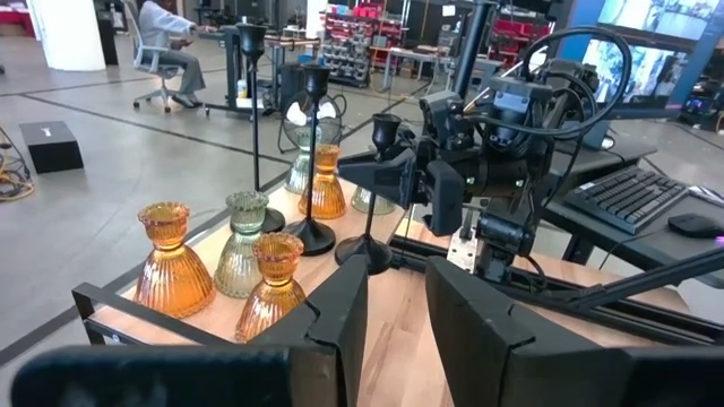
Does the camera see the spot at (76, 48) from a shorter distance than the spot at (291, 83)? Nope.
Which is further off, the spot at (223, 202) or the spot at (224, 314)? spot at (223, 202)
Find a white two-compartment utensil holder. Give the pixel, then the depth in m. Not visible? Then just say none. none
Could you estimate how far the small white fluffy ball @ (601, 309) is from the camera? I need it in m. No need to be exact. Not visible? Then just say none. none
